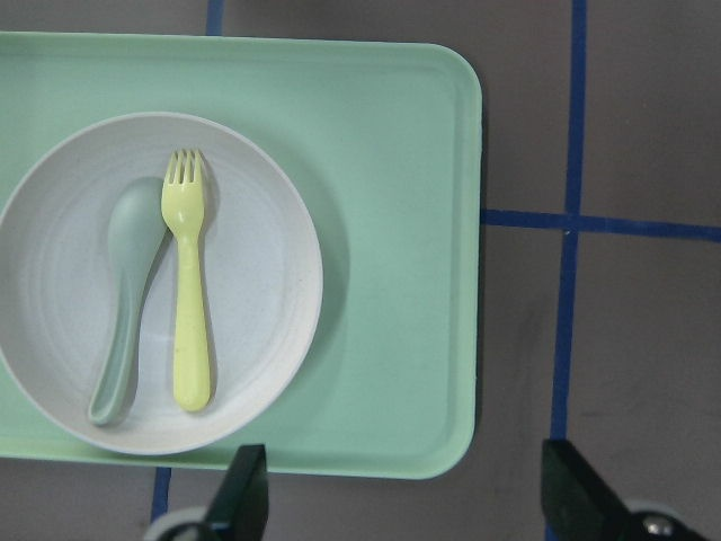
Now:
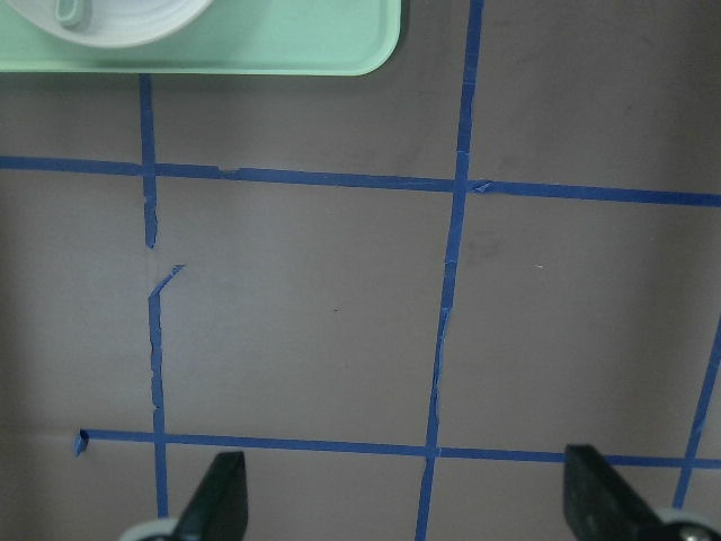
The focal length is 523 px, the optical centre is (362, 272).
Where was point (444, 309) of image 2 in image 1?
out of view
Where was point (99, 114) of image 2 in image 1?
[105, 511]
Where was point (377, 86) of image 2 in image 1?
[445, 483]
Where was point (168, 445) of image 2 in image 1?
out of view
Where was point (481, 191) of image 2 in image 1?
out of view
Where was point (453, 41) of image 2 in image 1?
[534, 432]
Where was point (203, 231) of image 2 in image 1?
out of view
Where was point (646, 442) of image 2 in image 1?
out of view
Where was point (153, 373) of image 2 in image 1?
out of view
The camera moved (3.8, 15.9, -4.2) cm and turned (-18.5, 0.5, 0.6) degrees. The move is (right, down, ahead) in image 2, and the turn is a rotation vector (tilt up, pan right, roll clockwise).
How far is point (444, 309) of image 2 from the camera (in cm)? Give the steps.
Same point in image 1: out of view, so can't triangulate
Estimated depth: about 43.4 cm
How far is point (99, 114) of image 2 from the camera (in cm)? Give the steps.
Same point in image 1: (105, 511)
Lens distortion: small
With the camera's turn undone = (105, 511) rotated by (18.5, -0.5, -0.6) degrees = (123, 330)
Shift in y = 330 - 114 = 216 px
Pixels from centre = 330 - 272 = 58 px
Depth = (focal length * move down - pixels from centre * move ahead) / shift = (523 * 15.9 - 58 * (-4.2)) / 216 = (8315.7 - (-243.6)) / 216 = 8559.3 / 216 = 39.6 cm
